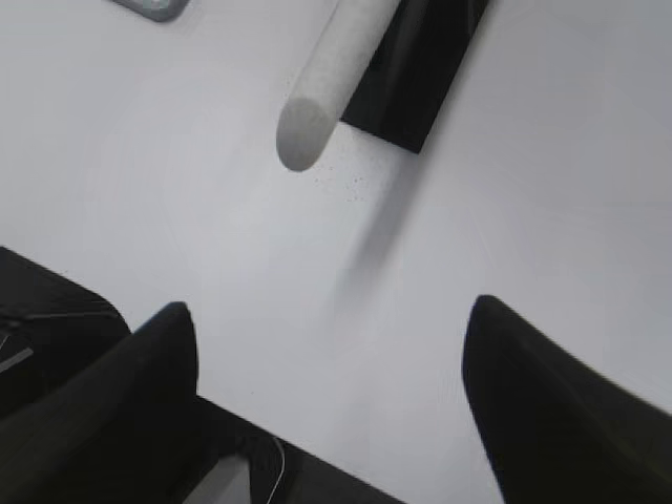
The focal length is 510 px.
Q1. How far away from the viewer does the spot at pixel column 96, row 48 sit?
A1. The spot at pixel column 96, row 48 sits about 33.9 cm away.

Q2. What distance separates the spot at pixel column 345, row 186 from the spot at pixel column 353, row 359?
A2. About 10.6 cm, straight-line.

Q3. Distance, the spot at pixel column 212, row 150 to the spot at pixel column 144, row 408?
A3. 25.3 cm or so.

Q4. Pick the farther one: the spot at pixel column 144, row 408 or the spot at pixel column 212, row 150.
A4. The more distant is the spot at pixel column 212, row 150.

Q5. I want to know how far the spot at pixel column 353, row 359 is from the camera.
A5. About 30.2 cm.

